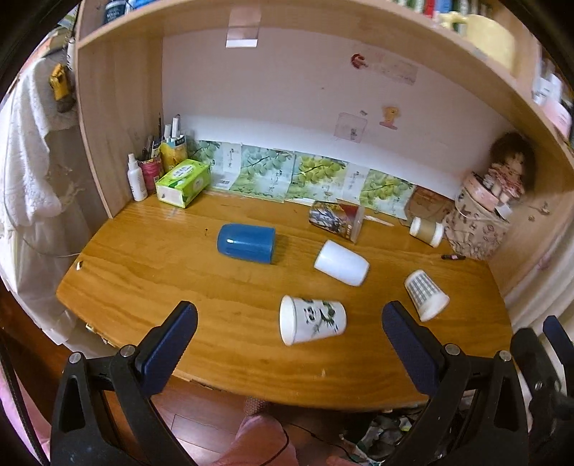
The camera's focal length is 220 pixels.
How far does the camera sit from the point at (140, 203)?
48.6 centimetres
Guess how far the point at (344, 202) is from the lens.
59.8 centimetres
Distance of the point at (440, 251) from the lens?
51.7 centimetres
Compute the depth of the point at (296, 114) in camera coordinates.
49.1 centimetres
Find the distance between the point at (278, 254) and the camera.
43.3 centimetres
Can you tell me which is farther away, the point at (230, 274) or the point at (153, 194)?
The point at (153, 194)
